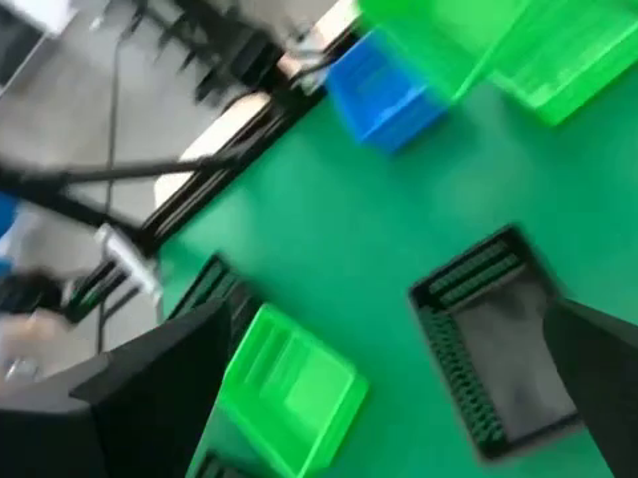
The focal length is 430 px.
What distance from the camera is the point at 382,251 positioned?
1.576ft

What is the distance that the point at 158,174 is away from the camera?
68.5 centimetres

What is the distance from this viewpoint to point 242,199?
0.690m

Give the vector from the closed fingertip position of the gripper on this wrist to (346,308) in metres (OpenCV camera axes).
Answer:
(0.014, 0.059, 0.372)

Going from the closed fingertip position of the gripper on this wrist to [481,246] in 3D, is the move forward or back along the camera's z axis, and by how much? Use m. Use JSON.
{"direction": "forward", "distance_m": 0.243}

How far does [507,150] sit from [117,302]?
2591 mm

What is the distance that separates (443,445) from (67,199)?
625 mm

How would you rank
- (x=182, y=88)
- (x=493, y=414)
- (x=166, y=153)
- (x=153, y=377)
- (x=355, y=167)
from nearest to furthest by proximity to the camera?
(x=153, y=377) < (x=493, y=414) < (x=355, y=167) < (x=166, y=153) < (x=182, y=88)

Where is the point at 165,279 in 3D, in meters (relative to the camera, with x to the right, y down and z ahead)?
(-0.257, 0.068, 0.740)

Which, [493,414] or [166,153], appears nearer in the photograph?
[493,414]

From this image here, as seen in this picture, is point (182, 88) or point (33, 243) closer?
point (182, 88)

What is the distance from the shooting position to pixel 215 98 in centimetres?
278.4

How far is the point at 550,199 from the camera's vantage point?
0.383 m

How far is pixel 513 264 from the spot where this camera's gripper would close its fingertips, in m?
0.303

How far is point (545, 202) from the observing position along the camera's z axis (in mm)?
385

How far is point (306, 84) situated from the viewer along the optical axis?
2.161ft

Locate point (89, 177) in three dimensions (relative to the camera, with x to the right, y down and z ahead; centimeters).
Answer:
(-33.7, -9.1, 65.5)

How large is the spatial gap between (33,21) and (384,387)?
5.832 m

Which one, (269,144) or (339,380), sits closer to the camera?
(339,380)

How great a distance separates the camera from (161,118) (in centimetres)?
320.9

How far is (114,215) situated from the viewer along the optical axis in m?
0.738

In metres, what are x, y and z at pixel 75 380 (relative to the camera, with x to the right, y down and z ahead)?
(-0.036, 0.021, 0.066)

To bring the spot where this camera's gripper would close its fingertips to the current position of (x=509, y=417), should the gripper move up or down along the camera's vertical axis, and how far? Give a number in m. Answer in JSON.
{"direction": "down", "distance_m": 0.123}

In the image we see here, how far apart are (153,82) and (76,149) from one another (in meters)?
0.923

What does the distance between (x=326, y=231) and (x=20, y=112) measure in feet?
19.659

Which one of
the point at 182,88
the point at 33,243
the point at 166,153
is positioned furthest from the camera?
the point at 33,243

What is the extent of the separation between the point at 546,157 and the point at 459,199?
92 mm
